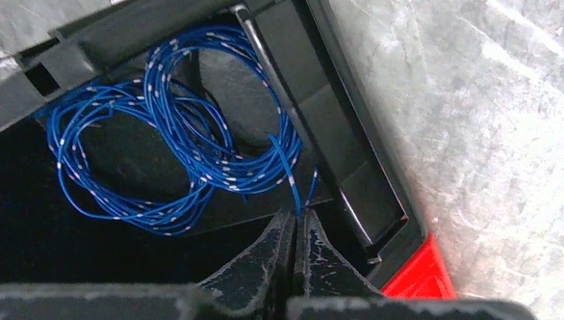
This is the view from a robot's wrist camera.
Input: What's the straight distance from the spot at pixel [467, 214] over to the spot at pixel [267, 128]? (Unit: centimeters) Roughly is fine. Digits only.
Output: 10
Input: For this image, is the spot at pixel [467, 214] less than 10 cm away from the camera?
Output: nope
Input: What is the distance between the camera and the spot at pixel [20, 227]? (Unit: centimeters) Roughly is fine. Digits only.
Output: 20
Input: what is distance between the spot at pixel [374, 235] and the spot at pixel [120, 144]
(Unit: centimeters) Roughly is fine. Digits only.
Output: 14
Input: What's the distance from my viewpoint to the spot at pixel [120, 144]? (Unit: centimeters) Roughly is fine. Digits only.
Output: 22
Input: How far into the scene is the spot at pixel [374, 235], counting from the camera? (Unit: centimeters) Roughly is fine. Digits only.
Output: 15
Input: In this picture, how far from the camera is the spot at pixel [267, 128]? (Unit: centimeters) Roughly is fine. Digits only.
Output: 19
